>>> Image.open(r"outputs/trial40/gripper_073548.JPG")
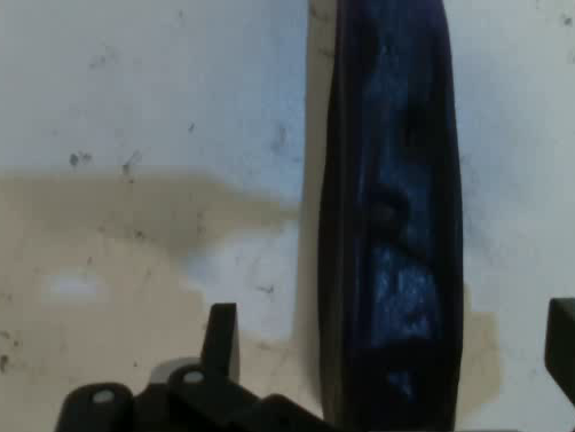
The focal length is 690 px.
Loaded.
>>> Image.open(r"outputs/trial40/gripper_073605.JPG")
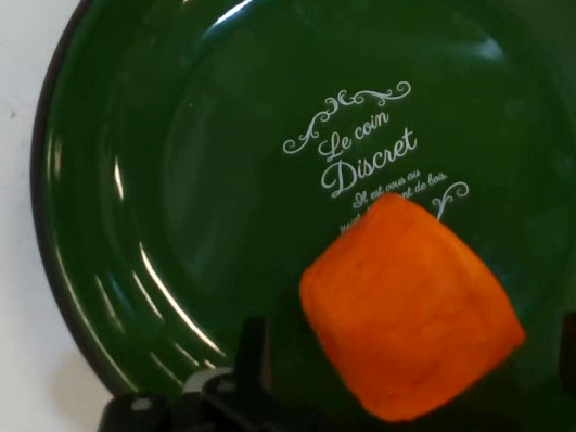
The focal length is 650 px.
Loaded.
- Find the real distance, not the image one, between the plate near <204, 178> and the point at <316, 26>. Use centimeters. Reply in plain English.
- The Euclidean distance from the plate near <204, 178> to the point at <316, 26> measures 7.5 centimeters.
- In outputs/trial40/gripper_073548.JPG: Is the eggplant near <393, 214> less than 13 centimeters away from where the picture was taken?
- no
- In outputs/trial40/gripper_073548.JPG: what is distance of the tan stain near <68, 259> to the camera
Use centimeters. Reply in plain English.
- In camera coordinates, the tan stain near <68, 259> has a depth of 21.9 centimeters.
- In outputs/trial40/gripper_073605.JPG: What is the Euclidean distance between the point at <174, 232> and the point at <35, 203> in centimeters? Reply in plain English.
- Measured point to point, the point at <174, 232> and the point at <35, 203> are 4.9 centimeters apart.
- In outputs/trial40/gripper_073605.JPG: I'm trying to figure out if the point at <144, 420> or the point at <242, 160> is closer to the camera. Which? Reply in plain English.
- Looking at the point at <144, 420> and the point at <242, 160>, what sits nearer the lens is the point at <144, 420>.
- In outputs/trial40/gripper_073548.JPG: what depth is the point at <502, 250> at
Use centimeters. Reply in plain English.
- The depth of the point at <502, 250> is 23.7 centimeters.
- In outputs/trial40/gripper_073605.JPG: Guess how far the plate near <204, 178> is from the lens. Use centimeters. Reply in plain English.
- Along the camera's viewing axis, the plate near <204, 178> is 25.3 centimeters out.
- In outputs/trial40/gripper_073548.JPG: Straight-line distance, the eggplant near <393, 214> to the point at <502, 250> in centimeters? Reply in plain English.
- distance from the eggplant near <393, 214> to the point at <502, 250> is roughly 6.5 centimeters
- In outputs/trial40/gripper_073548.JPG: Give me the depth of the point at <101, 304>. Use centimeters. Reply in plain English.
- Judging by eye, the point at <101, 304> is 22.1 centimeters from the camera.
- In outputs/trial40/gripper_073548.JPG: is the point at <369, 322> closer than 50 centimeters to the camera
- yes
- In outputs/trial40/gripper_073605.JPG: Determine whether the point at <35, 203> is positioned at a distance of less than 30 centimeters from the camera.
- yes
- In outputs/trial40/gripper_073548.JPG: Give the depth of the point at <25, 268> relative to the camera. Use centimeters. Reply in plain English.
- The point at <25, 268> lies at roughly 21.8 centimeters from the camera.
